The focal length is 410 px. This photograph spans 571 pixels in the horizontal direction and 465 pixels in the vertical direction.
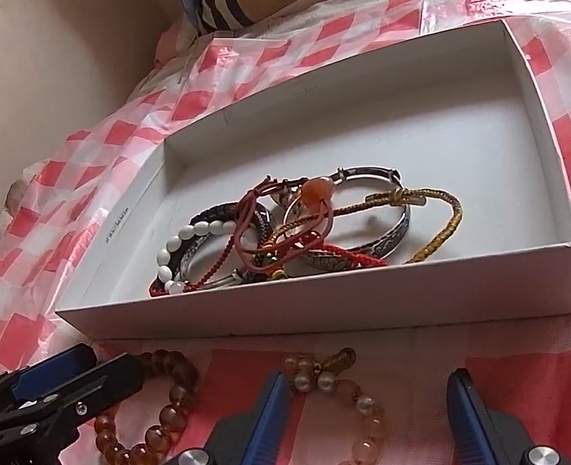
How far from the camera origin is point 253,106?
0.996 ft

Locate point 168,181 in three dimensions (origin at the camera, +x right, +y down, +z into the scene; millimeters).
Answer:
(-106, -47, 353)

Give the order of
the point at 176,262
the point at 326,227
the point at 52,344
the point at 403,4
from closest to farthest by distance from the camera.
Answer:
the point at 326,227, the point at 176,262, the point at 52,344, the point at 403,4

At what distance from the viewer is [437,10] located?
0.40 m

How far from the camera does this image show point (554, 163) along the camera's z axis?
0.381 feet

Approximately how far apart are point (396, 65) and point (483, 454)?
0.24m

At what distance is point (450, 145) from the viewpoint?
19.2cm

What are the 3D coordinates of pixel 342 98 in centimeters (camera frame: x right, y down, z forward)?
(3.7, -9.4, 27.2)

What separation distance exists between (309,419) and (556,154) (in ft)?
0.41

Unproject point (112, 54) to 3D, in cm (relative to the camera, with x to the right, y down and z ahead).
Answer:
(-52.8, -52.6, 104.0)

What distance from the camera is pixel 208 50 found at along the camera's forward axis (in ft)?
2.18

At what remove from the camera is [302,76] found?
27.4cm

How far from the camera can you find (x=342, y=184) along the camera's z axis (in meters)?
0.22

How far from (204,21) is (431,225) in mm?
996

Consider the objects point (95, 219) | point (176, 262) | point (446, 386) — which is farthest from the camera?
point (95, 219)

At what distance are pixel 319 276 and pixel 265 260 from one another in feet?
0.18

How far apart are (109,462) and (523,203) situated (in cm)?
21.9

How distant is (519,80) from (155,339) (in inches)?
9.85

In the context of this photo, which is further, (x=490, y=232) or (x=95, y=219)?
(x=95, y=219)

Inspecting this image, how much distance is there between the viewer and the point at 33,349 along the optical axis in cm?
25.3

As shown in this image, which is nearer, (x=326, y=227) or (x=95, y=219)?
(x=326, y=227)

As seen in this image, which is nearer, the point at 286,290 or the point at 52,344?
the point at 286,290

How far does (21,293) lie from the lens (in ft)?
1.44
